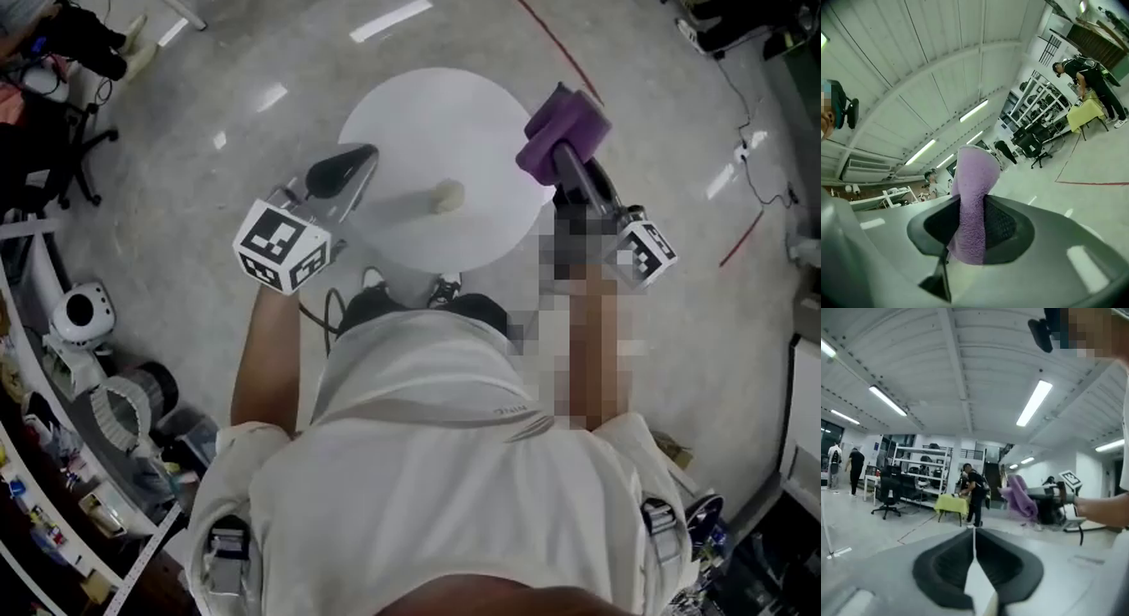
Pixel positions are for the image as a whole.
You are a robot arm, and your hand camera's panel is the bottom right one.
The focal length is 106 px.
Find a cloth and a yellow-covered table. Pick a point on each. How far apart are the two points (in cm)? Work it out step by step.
Cloth: pixel (1019, 498), depth ≈ 24.9 cm
Yellow-covered table: pixel (950, 504), depth ≈ 239.2 cm
Difference in the image plane ≈ 86.6 cm
Depth difference = 239.2 - 24.9 = 214.3 cm
Straight-line distance = sqrt(difference in the image plane^2 + depth difference^2) = sqrt(86.6^2 + 214.3^2) = 231.1 cm
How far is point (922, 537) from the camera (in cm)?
163.0
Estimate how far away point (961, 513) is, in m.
2.336
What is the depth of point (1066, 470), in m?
2.838
